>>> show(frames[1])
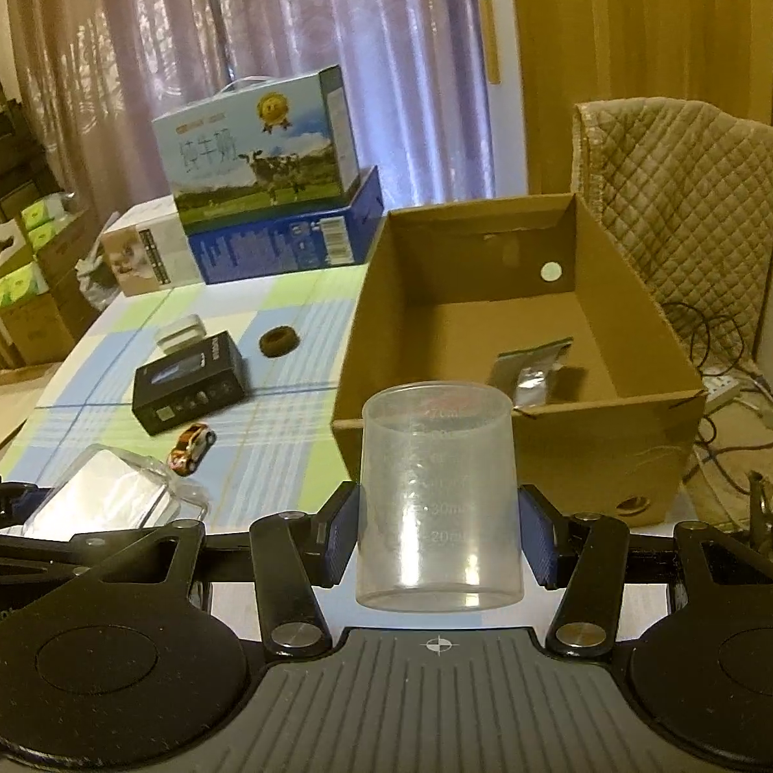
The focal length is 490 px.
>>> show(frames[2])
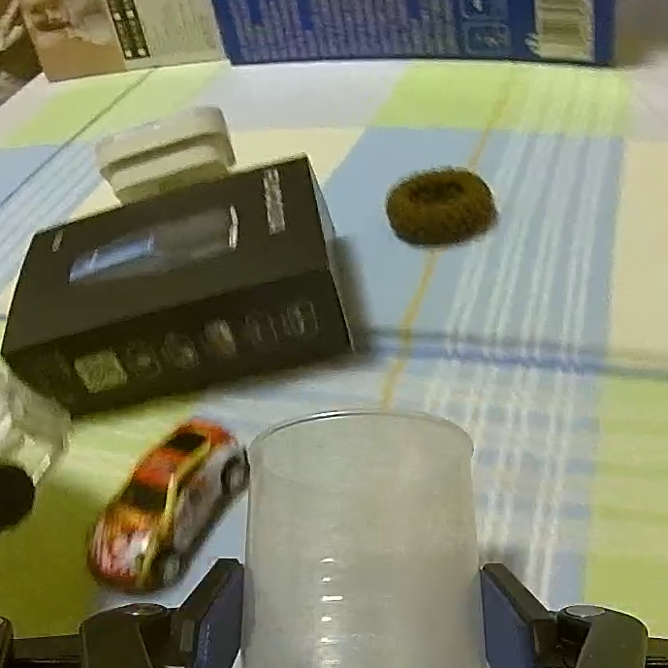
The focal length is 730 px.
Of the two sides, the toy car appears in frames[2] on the left.
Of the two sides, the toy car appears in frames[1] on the left.
